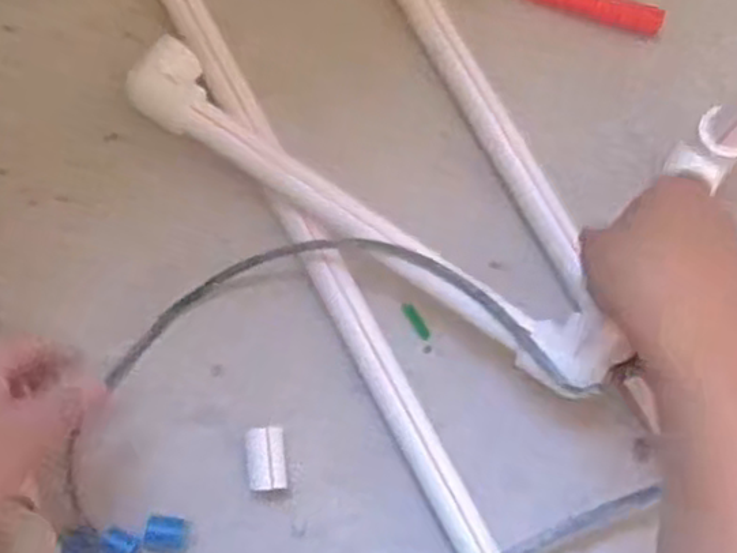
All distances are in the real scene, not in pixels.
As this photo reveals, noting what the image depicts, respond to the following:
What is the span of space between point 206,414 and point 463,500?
0.574 feet

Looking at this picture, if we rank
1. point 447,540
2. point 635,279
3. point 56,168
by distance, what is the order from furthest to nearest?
point 56,168, point 447,540, point 635,279

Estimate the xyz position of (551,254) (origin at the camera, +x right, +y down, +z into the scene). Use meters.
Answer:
(0.121, -0.015, 0.629)

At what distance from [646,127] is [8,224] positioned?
446 millimetres

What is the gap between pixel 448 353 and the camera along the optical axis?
0.632m

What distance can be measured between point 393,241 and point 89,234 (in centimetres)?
20.9

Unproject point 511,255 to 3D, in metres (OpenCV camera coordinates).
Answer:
(0.099, -0.015, 0.660)

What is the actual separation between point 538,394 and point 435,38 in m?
0.258

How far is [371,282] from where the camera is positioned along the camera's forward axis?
0.647m

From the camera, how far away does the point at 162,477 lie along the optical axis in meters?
0.605

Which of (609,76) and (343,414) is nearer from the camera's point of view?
(343,414)

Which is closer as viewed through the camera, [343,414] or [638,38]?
[343,414]

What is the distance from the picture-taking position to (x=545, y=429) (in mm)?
610

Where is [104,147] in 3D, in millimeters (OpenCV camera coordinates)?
(-187, -91, 663)

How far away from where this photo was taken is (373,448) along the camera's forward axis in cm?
61.4

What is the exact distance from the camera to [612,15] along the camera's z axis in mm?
698

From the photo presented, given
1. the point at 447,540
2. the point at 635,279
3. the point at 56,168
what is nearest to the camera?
the point at 635,279

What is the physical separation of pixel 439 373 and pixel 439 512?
90mm

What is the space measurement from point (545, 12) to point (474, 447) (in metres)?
0.322

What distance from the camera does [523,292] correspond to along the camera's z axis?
653mm

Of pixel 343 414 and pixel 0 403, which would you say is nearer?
pixel 0 403

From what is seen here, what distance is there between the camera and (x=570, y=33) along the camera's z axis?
698 mm

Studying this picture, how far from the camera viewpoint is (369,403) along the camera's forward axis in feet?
2.023
